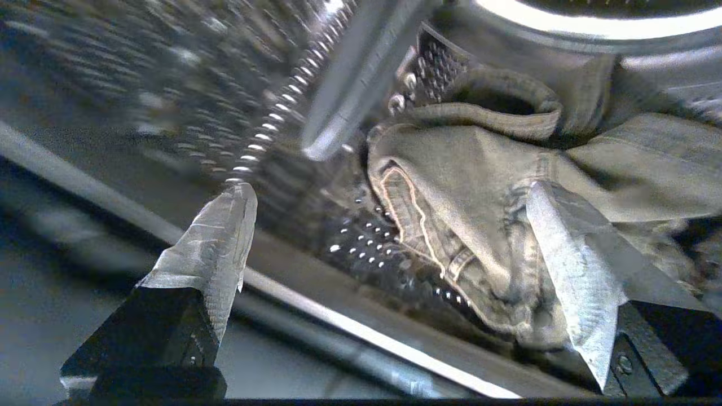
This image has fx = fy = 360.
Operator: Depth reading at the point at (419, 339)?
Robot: 9.9 inches
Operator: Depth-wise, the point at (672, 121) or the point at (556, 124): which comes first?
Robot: The point at (672, 121)
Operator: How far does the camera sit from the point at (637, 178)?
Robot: 10.7 inches
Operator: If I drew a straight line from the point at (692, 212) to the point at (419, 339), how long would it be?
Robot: 8.5 inches
